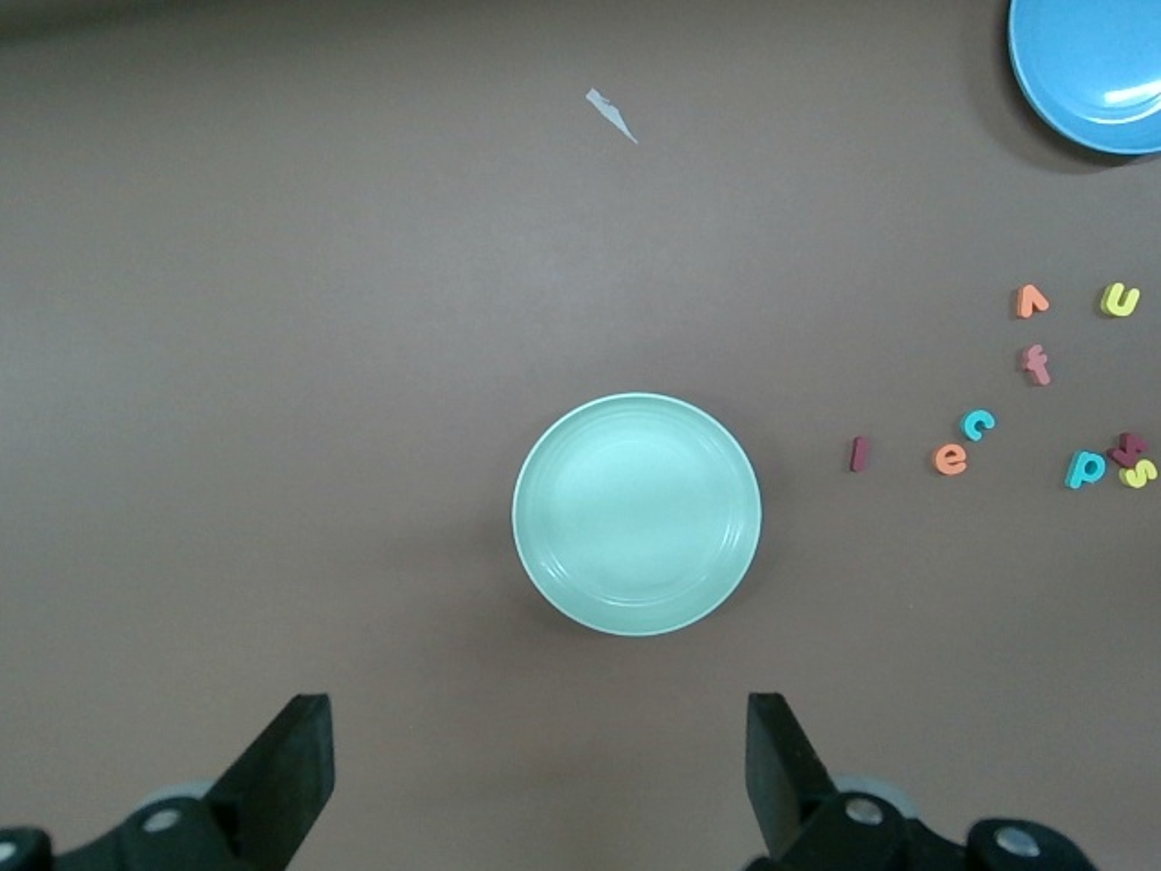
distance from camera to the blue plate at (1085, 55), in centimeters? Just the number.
53.6
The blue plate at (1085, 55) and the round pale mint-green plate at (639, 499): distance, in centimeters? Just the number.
48.6
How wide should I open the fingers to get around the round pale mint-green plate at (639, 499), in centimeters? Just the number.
19.7
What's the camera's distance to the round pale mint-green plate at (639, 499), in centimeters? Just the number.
57.6
